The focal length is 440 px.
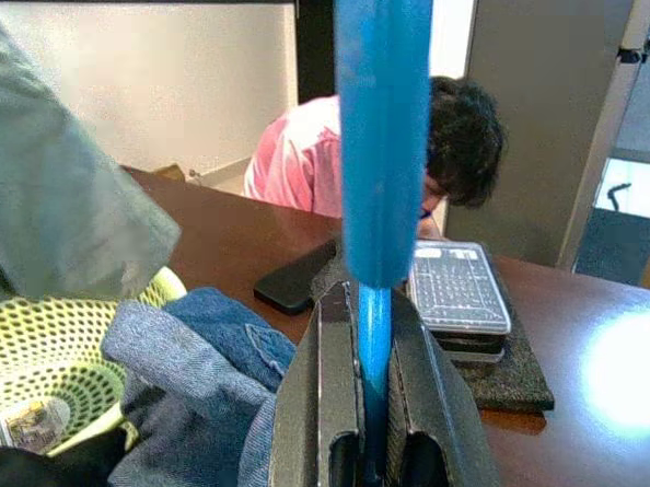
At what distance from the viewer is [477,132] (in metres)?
0.75

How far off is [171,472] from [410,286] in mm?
316

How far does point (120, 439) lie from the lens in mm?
256

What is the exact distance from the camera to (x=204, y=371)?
7.81 inches

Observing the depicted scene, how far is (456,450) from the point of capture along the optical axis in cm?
6.4

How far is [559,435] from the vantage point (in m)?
0.37

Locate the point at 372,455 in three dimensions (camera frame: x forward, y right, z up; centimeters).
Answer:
(7.5, 0.8, -3.6)

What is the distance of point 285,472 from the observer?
0.06 metres

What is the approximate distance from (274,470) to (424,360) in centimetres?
3.0

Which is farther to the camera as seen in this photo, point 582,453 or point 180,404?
point 582,453

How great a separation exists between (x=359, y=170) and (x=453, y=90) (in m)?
0.75

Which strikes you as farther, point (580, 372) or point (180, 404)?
point (580, 372)

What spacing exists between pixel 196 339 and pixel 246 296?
1.147 feet

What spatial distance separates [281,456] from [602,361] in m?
0.48

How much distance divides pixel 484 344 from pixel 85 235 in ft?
1.13

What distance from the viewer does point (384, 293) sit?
7.5 centimetres

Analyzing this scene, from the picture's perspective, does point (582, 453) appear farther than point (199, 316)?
Yes

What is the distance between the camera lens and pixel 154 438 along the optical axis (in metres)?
0.23

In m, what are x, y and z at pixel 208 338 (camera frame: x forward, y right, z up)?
(0.225, -0.059, -0.048)

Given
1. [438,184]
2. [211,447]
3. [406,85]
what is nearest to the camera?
[406,85]

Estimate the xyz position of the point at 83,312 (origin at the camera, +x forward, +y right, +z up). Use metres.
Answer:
(0.471, -0.257, -0.073)

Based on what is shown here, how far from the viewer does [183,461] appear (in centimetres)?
21.8

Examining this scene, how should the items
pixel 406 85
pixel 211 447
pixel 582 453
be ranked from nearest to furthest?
1. pixel 406 85
2. pixel 211 447
3. pixel 582 453
